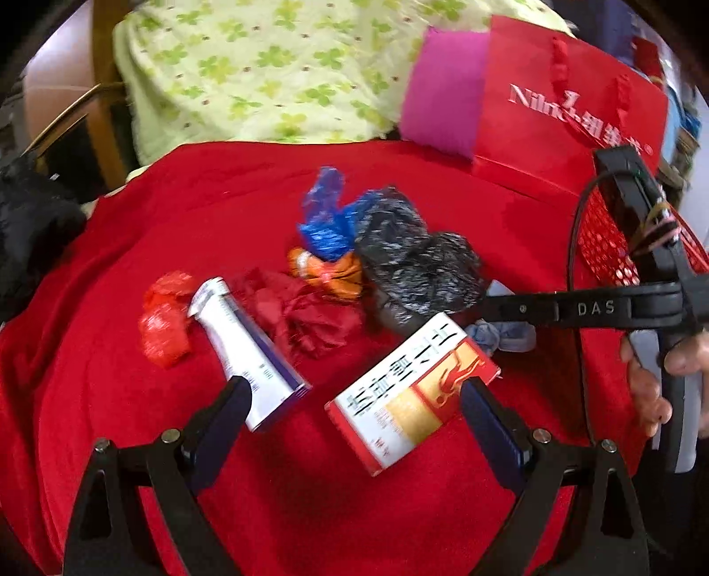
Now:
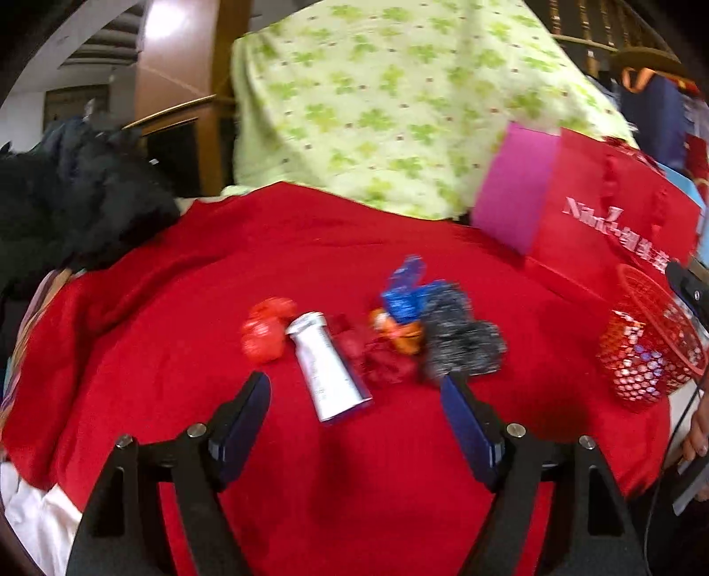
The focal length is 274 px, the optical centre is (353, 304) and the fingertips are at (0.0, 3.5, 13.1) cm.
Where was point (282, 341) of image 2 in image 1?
[184, 329]
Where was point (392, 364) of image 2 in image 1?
[327, 322]
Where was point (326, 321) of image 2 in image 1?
[228, 287]
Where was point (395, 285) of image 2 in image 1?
[313, 212]
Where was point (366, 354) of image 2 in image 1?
[289, 315]
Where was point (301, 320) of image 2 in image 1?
[200, 293]
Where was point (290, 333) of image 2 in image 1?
[192, 315]
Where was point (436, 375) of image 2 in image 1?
[395, 322]
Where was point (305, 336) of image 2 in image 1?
[208, 315]
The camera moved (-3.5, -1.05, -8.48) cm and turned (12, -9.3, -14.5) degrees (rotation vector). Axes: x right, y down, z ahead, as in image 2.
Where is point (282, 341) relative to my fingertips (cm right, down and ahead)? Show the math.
In image 1: (184, 329)
Lens distortion: too large to triangulate
Depth: about 29.6 cm
Right of the camera: about -7.9 cm
Down from the camera: about 4.1 cm
Offset = (right, down, depth) - fingertips = (-7.9, 4.1, 29.6) - (0.0, 3.5, 13.1) = (-7.9, 0.6, 16.5) cm
Would closing now pinch that exact spot? no
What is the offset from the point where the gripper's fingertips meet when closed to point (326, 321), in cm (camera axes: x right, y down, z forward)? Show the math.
In image 1: (228, 287)
Lens distortion: too large to triangulate
Depth: about 32.1 cm
Right of the camera = (x - centre x) * depth / focal length = (326 - 353) * 32.1 / 274 = -3.2 cm
Down from the camera = (y - centre y) * depth / focal length = (321 - 304) * 32.1 / 274 = 2.0 cm
Offset = (right, down, depth) - fingertips = (-3.2, 2.0, 32.1) - (0.0, 3.5, 13.1) = (-3.2, -1.5, 19.0) cm
Would closing now pinch that exact spot? no
